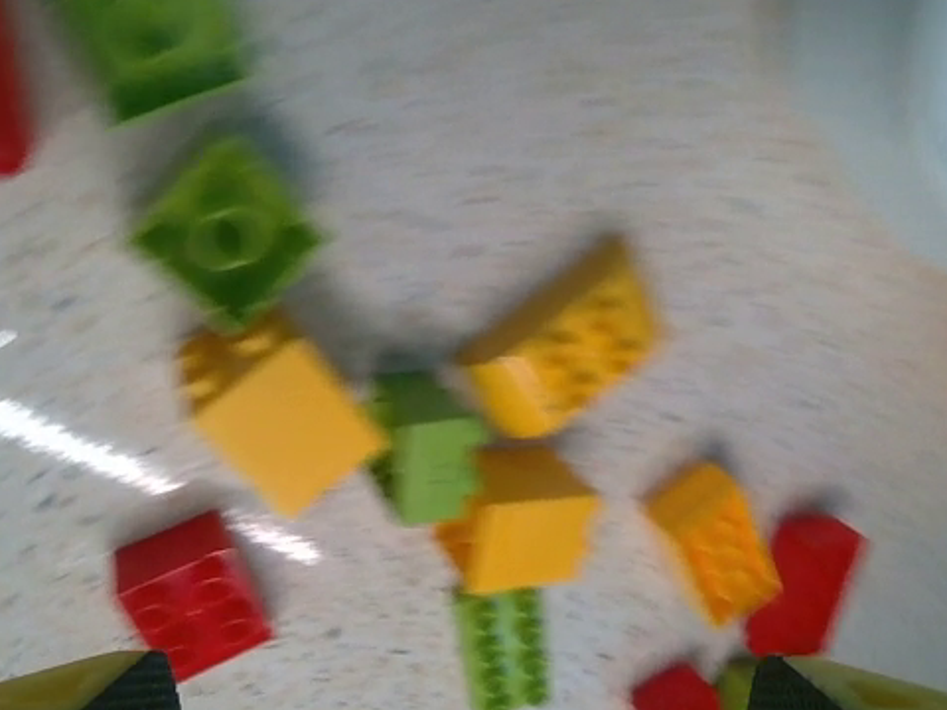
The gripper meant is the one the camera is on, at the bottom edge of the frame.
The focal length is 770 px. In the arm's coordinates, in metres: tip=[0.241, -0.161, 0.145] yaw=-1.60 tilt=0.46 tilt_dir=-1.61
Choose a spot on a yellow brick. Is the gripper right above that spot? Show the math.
Yellow brick: at (269, 403)
Spot straight below the gripper: (270, 381)
Gap right in the image ≈ -0.001 m
Gap up in the image ≈ -0.005 m
Image right, in the arm's axes = (cos(yaw), sin(yaw)) = (cos(-1.60), sin(-1.60)) = (-0.029, -1.000)
Image up, in the arm's axes = (-sin(yaw), cos(yaw)) = (1.000, -0.029)
Move = gap right × image right + gap up × image up = -0.001 × (-0.029, -1.000) + (-0.005) × (1.000, -0.029) = (-0.005, 0.001) m
New position = tip + move = (0.241, -0.161) + (-0.005, 0.001) = (0.236, -0.160) m
Length of the move = √((-0.005)² + 0.001²) = 0.005 m
Lined up (within 0.02 m)? 0.005 < 0.02, so yes
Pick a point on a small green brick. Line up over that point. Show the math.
Small green brick: at (225, 229)
Spot straight below the gripper: (270, 381)
Gap right in the image ≈ -0.004 m
Gap up in the image ≈ 0.033 m
Image right, in the arm's axes = (cos(yaw), sin(yaw)) = (cos(-1.60), sin(-1.60)) = (-0.029, -1.000)
Image up, in the arm's axes = (-sin(yaw), cos(yaw)) = (1.000, -0.029)
Move = gap right × image right + gap up × image up = -0.004 × (-0.029, -1.000) + 0.033 × (1.000, -0.029) = (0.033, 0.003) m
New position = tip + move = (0.241, -0.161) + (0.033, 0.003) = (0.274, -0.158) m
Length of the move = √(0.033² + 0.003²) = 0.033 m
Lined up already (within 0.02 m)? 0.033 ≥ 0.02, so no
